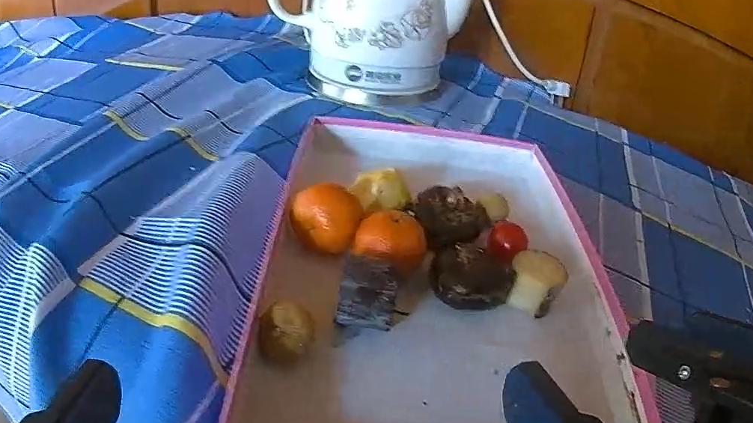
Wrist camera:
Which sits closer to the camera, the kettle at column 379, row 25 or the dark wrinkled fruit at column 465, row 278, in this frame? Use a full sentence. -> Of the kettle at column 379, row 25 and the dark wrinkled fruit at column 465, row 278, the lower depth value goes to the dark wrinkled fruit.
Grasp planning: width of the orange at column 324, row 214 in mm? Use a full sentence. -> The width across the orange at column 324, row 214 works out to 39 mm.
